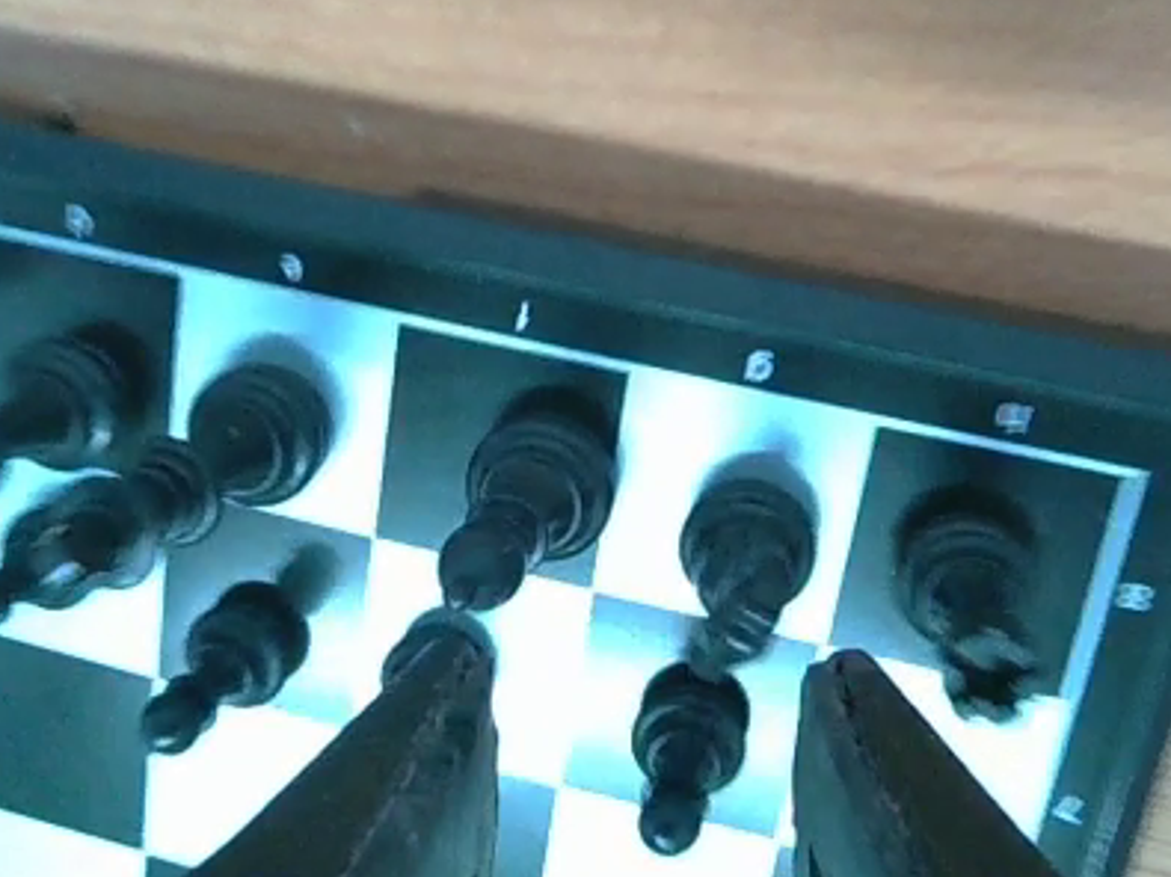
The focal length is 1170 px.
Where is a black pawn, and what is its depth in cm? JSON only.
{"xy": [541, 478], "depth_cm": 14.5}
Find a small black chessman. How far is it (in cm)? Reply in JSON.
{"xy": [146, 561], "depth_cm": 12.6}
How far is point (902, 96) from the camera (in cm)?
15.2
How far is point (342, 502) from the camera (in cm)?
16.1
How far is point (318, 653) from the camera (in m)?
0.167
